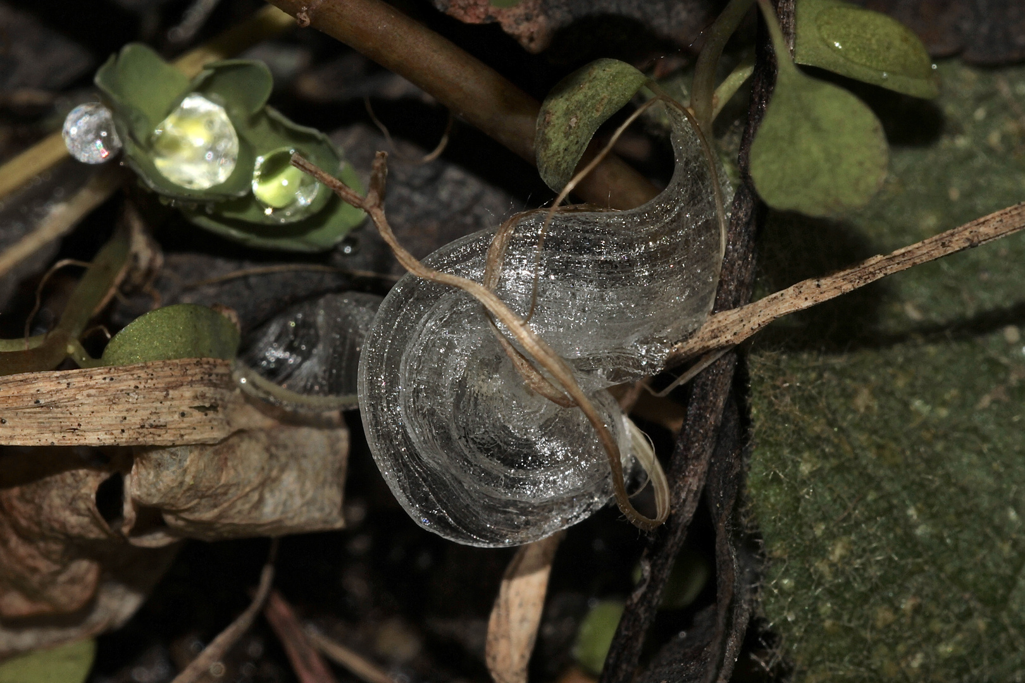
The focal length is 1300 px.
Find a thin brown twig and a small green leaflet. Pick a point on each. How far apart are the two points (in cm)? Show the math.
Thin brown twig: at (501, 317), depth ≈ 8.8 cm
Small green leaflet: at (173, 336), depth ≈ 9.7 cm
Gap across the image ≈ 2.4 cm
Depth gap = 9.7 − 8.8 = 0.9 cm
Distance = √(gap across the image² + depth gap²) = √(2.4² + 0.9²) = 2.6 cm
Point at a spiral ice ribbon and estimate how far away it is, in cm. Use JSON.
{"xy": [579, 312], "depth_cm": 9.4}
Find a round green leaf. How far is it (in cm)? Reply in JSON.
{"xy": [295, 231], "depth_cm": 10.8}
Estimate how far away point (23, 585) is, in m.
0.109
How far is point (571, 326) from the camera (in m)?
0.094
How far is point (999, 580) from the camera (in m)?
0.108
